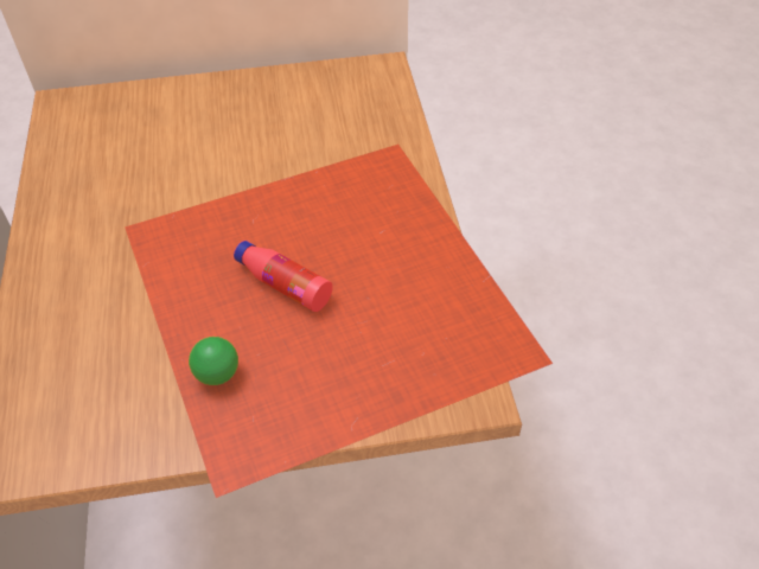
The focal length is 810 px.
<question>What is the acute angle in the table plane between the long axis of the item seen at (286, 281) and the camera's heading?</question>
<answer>53°.</answer>
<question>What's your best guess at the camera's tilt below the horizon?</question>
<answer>50°.</answer>
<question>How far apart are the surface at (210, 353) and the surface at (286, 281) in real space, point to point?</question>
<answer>14.4 cm.</answer>
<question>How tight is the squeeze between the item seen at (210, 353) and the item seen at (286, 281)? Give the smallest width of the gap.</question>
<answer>10.2 cm.</answer>
